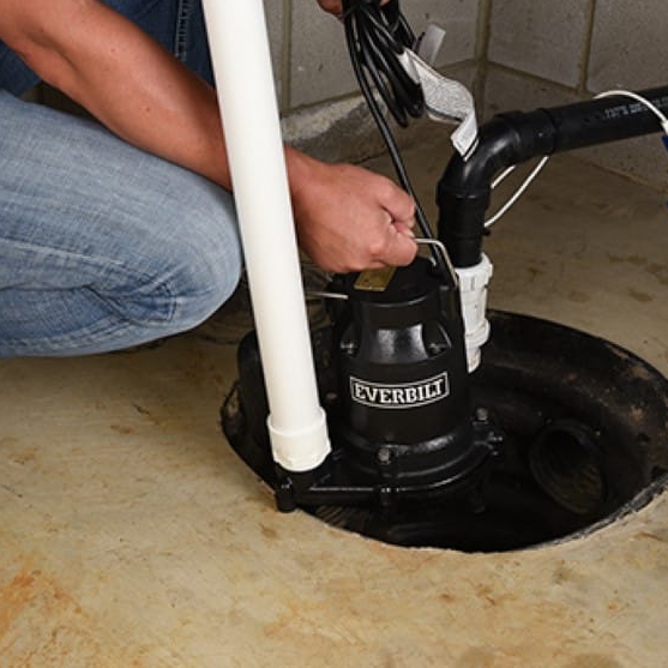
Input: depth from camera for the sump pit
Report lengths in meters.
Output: 1.94 metres.
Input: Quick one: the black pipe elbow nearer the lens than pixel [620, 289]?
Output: Yes.
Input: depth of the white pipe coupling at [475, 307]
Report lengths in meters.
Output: 1.78 metres.
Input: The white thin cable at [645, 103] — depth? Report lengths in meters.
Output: 1.86 metres.
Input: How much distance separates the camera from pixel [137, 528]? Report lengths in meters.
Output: 1.70 metres.
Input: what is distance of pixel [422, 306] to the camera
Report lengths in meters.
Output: 1.67 metres.
